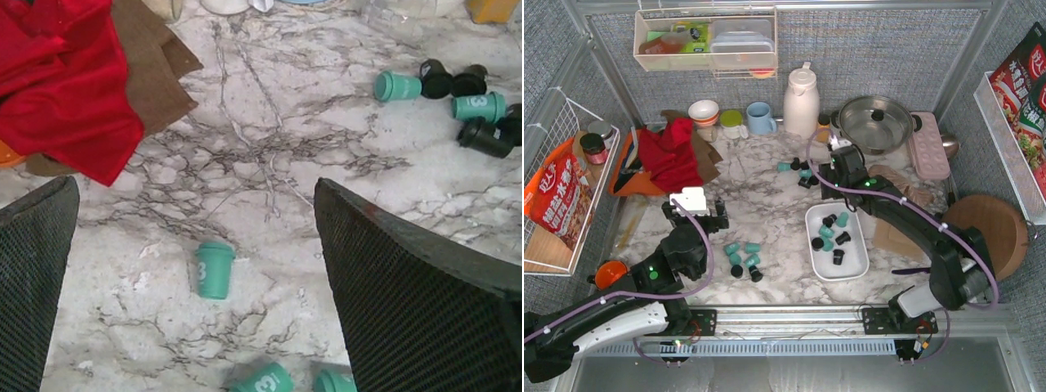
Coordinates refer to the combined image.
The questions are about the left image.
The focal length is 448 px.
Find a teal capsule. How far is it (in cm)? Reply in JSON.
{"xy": [215, 268], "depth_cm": 37.4}
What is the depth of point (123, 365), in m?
0.360
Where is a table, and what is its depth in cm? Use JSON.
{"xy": [194, 245], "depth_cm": 41.8}
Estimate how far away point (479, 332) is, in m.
0.061
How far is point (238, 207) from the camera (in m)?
0.439
